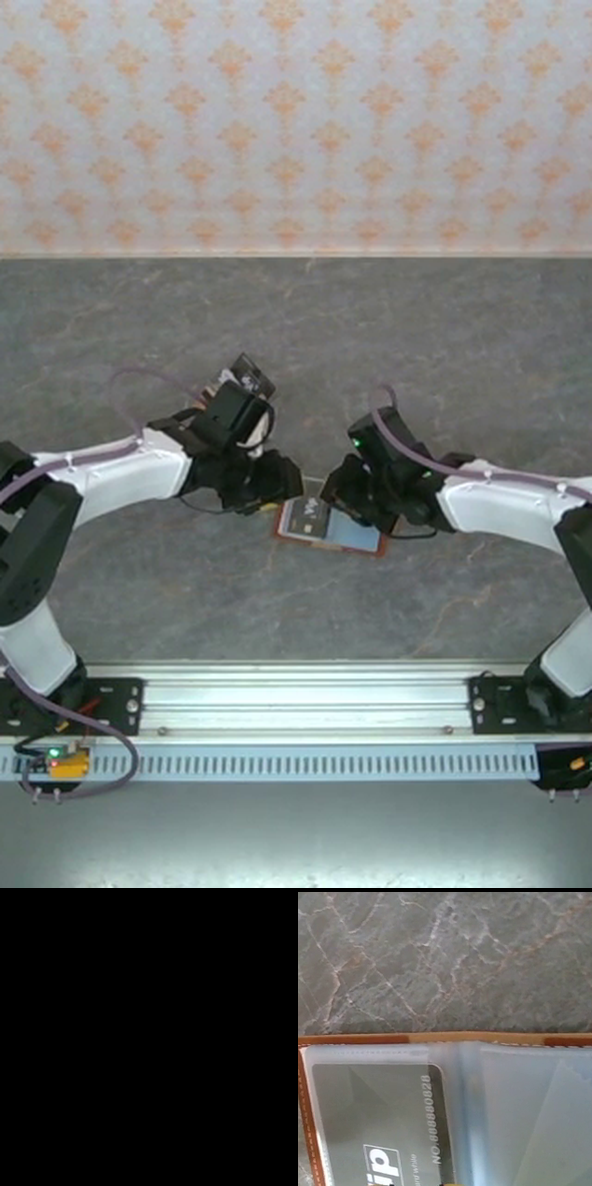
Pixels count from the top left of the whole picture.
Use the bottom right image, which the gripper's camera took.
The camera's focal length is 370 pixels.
camera to the surface at (517, 1163) distance pls
Answer in a sentence.
Its depth is about 10.0 centimeters.
distance camera the surface at (542, 1118)
Tell me briefly.
Looks like 9.4 centimeters.
Say the depth of the surface at (405, 1022). Answer in a sentence.
It's about 11.7 centimeters away.
Camera distance of the surface at (581, 1026)? Answer in a sentence.
It's roughly 9.0 centimeters from the lens.
Are the camera and the surface at (332, 1048) less than 9 centimeters apart? Write 1 for yes and 0 for no.
0
Camera distance of the surface at (547, 953)? Tell me briefly.
9.1 centimeters, roughly.
What's the depth to the surface at (532, 966)? Tell me briefly.
Approximately 9.3 centimeters.
I'm wondering how far the surface at (532, 966) is from the surface at (542, 1118). Tell me briefly.
Close to 3.8 centimeters.
